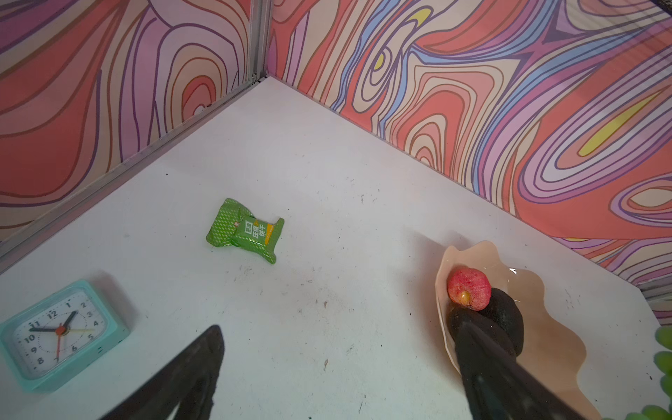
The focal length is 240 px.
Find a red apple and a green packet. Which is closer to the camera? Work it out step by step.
Red apple: at (470, 289), depth ≈ 35.0 cm
Green packet: at (236, 228), depth ≈ 31.2 cm
Depths: 31.2 < 35.0
Answer: green packet
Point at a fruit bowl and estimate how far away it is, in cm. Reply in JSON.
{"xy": [551, 357], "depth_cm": 36.1}
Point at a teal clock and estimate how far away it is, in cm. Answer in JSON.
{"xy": [61, 322], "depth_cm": 19.7}
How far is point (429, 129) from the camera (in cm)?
58.6
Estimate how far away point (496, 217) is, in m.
0.586
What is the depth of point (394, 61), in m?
0.517
